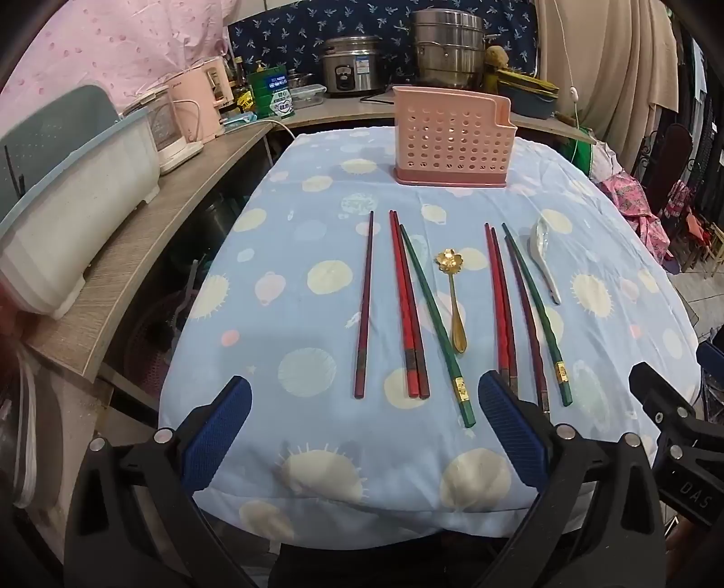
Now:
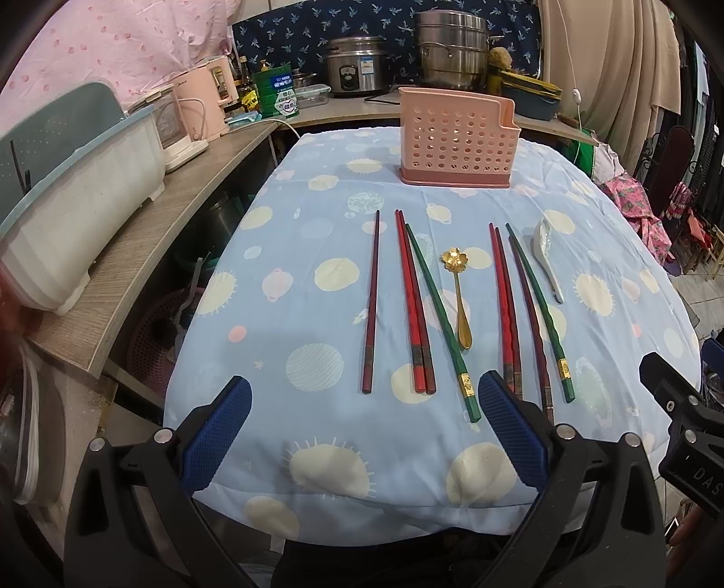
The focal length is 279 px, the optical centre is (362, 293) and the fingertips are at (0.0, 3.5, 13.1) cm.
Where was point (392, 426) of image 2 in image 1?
[385, 431]
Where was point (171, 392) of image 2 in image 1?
[165, 397]
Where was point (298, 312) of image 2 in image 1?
[291, 316]
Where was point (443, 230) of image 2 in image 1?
[437, 231]
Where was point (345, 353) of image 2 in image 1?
[338, 358]
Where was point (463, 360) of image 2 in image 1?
[457, 364]
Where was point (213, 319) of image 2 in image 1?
[206, 322]
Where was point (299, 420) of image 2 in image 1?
[292, 425]
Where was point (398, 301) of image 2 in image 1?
[392, 304]
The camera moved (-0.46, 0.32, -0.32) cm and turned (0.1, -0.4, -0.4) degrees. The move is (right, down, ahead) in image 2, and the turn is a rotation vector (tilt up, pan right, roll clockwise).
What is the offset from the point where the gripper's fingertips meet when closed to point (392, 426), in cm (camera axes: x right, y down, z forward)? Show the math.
In image 1: (385, 431)
Lens distortion: small
With the camera's turn undone = (385, 431) rotated by (-0.1, 0.4, 0.4) degrees = (386, 432)
Parallax in x = 386 − 392 = -6 px, too small to triangulate
Estimated depth ≈ 18.6 cm
Right of the camera ≈ 2.2 cm
Down from the camera ≈ 9.7 cm
From the fingertips = (right, down, depth) − fingertips = (2.2, 9.7, 18.6) − (0.0, 3.5, 13.1) = (2.2, 6.2, 5.5) cm
Would the fingertips close on that exact spot? no
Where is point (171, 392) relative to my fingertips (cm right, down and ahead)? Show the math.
In image 1: (165, 397)
Lens distortion: too large to triangulate
Estimated depth ≈ 21.4 cm
Right of the camera ≈ -18.8 cm
Down from the camera ≈ 9.8 cm
From the fingertips = (right, down, depth) − fingertips = (-18.8, 9.8, 21.4) − (0.0, 3.5, 13.1) = (-18.8, 6.3, 8.3) cm
Would the fingertips close on that exact spot? no
